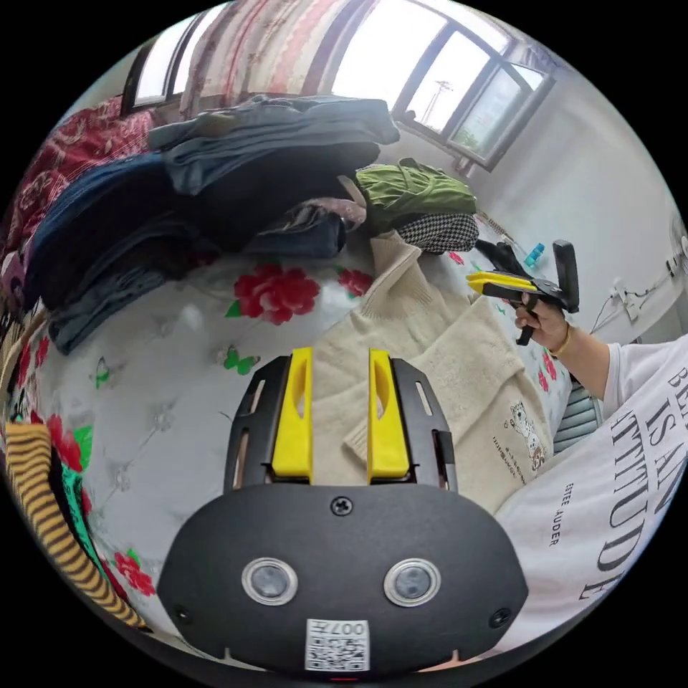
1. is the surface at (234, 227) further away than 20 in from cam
No
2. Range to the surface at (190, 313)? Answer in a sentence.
The estimated depth of the surface at (190, 313) from the camera is 10.9 in.
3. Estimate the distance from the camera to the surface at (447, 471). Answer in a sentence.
The photo places the surface at (447, 471) at a depth of 2.4 in.
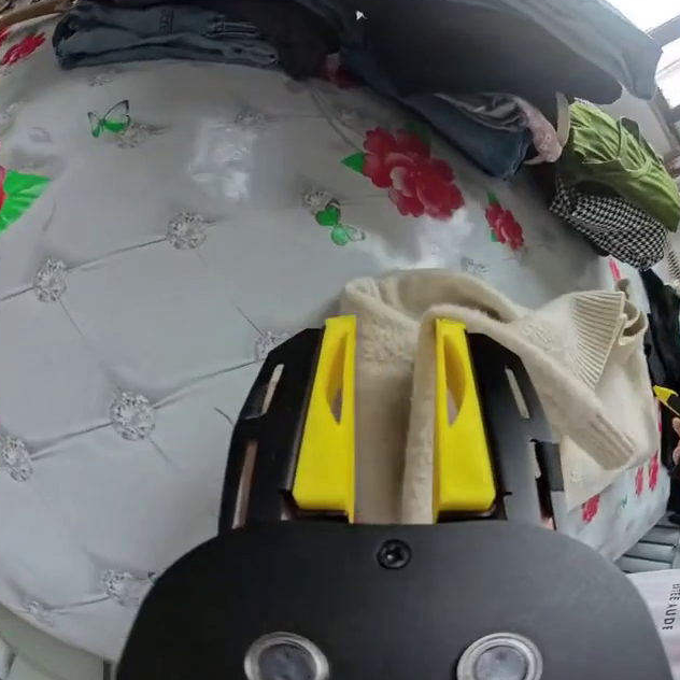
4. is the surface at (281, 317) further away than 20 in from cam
No
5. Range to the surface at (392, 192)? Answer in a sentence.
The estimated depth of the surface at (392, 192) from the camera is 12.6 in.
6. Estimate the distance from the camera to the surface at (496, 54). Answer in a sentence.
The photo places the surface at (496, 54) at a depth of 8.0 in.
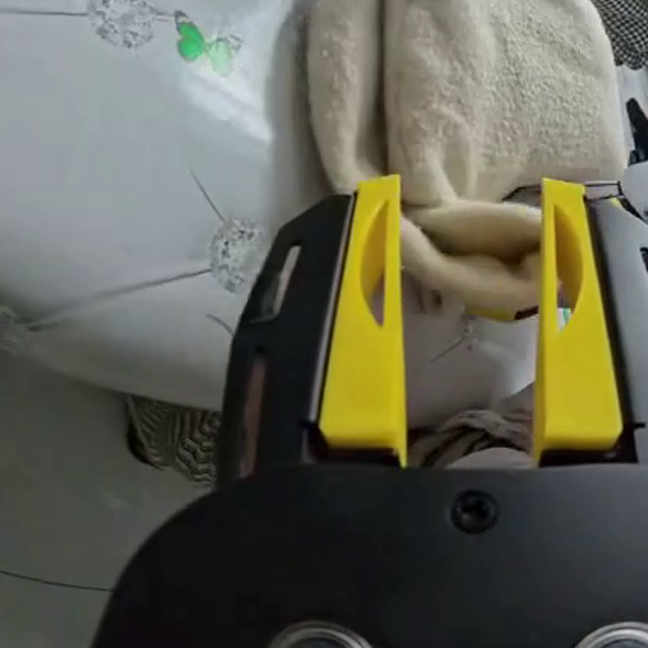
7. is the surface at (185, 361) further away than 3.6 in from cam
Yes
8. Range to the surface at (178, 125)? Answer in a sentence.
The estimated depth of the surface at (178, 125) from the camera is 7.4 in.
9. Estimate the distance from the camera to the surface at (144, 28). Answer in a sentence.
The photo places the surface at (144, 28) at a depth of 6.7 in.
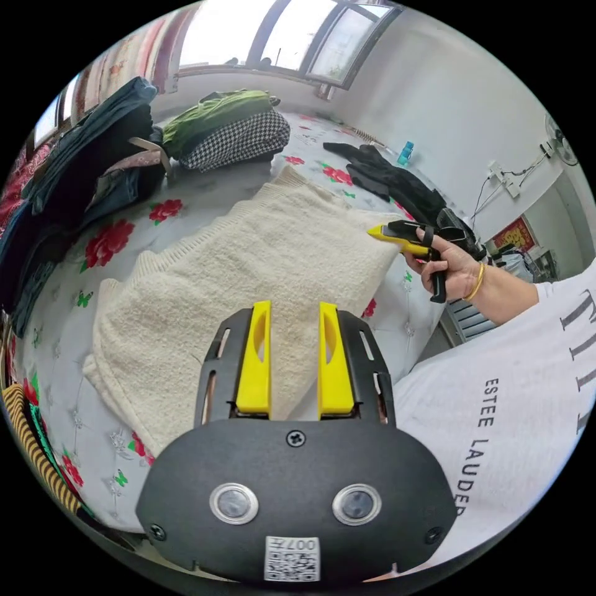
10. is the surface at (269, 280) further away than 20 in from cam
No
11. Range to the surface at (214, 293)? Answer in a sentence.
The estimated depth of the surface at (214, 293) from the camera is 9.1 in.
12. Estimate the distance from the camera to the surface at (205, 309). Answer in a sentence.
The photo places the surface at (205, 309) at a depth of 8.6 in.
